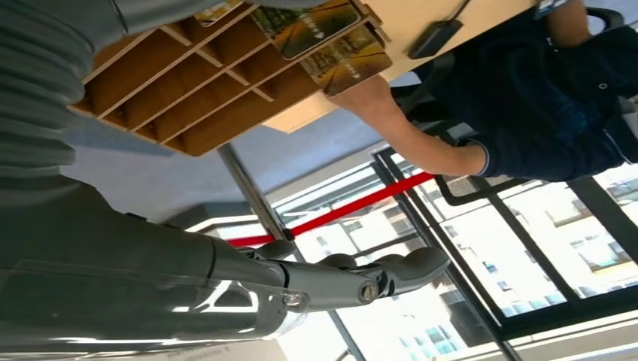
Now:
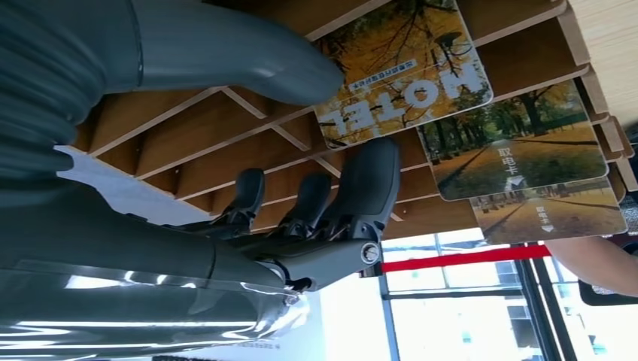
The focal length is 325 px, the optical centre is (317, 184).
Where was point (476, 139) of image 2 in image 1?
moved
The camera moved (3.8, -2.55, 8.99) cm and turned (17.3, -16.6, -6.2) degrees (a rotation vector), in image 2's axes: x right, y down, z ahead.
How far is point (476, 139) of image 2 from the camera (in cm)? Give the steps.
Match in image 1: it moved, so can't triangulate
Depth ≈ 7.0 cm
